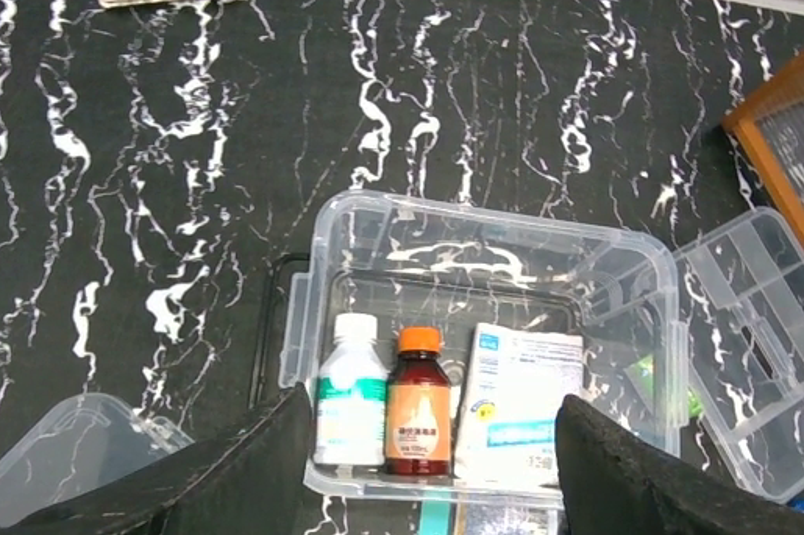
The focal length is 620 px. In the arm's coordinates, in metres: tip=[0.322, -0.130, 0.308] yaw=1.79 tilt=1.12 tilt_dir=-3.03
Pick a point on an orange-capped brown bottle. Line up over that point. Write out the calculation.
Orange-capped brown bottle: at (419, 400)
Going straight down, the gripper lands at: (351, 450)
Error right in the picture ≈ 0.042 m
Error up in the picture ≈ 0.033 m
Picture right, in the arm's axes = (cos(yaw), sin(yaw)) = (cos(1.79), sin(1.79)) = (-0.217, 0.976)
Picture up, in the arm's axes = (-sin(yaw), cos(yaw)) = (-0.976, -0.217)
Move = error right · picture right + error up · picture up = 0.042 · (-0.217, 0.976) + 0.033 · (-0.976, -0.217) = (-0.041, 0.034) m
Goal = tip + move = (0.322, -0.130) + (-0.041, 0.034) = (0.281, -0.096) m
Distance to move = √((-0.041)² + 0.034²) = 0.053 m
Lined up already (within 0.02 m)? 0.053 ≥ 0.02, so no
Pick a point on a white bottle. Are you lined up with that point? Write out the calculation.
White bottle: at (352, 373)
Going straight down, the gripper lands at: (351, 450)
Error right in the picture ≈ -0.002 m
Error up in the picture ≈ 0.049 m
Picture right, in the arm's axes = (cos(yaw), sin(yaw)) = (cos(1.79), sin(1.79)) = (-0.217, 0.976)
Picture up, in the arm's axes = (-sin(yaw), cos(yaw)) = (-0.976, -0.217)
Move = error right · picture right + error up · picture up = -0.002 · (-0.217, 0.976) + 0.049 · (-0.976, -0.217) = (-0.047, -0.013) m
Goal = tip + move = (0.322, -0.130) + (-0.047, -0.013) = (0.275, -0.143) m
Distance to move = √((-0.047)² + (-0.013)²) = 0.049 m
Lined up (within 0.02 m)? 0.049 ≥ 0.02, so no
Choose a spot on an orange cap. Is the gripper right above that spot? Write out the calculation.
Orange cap: at (419, 337)
Going straight down, the gripper lands at: (351, 450)
Error right in the picture ≈ 0.042 m
Error up in the picture ≈ 0.076 m
Picture right, in the arm's axes = (cos(yaw), sin(yaw)) = (cos(1.79), sin(1.79)) = (-0.217, 0.976)
Picture up, in the arm's axes = (-sin(yaw), cos(yaw)) = (-0.976, -0.217)
Move = error right · picture right + error up · picture up = 0.042 · (-0.217, 0.976) + 0.076 · (-0.976, -0.217) = (-0.083, 0.025) m
Goal = tip + move = (0.322, -0.130) + (-0.083, 0.025) = (0.239, -0.105) m
Distance to move = √((-0.083)² + 0.025²) = 0.087 m
Lined up (within 0.02 m)? 0.087 ≥ 0.02, so no
